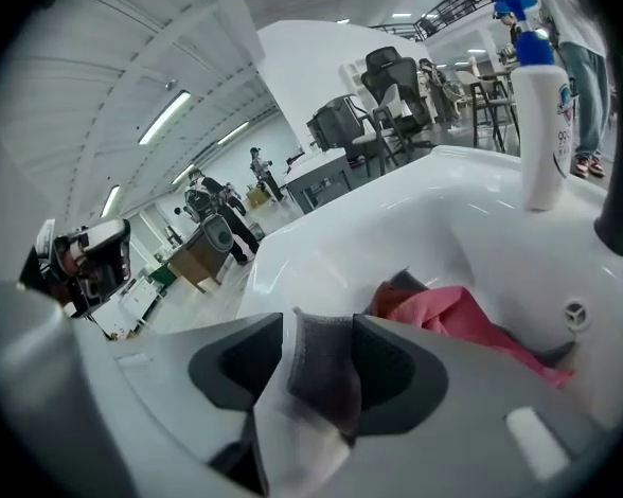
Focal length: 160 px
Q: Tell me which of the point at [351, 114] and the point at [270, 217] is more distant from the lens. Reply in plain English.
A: Of the point at [351, 114] and the point at [270, 217], the one farther from the camera is the point at [270, 217].
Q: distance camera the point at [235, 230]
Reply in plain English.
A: The z-distance from the camera to the point at [235, 230] is 7.0 feet.
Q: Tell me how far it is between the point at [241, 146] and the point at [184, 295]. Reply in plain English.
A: The vector from the point at [241, 146] to the point at [184, 295] has a length of 14.1 feet.
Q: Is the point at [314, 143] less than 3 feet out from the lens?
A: no
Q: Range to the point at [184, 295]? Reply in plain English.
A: From the viewpoint of this photo, the point at [184, 295] is 8.7 feet away.
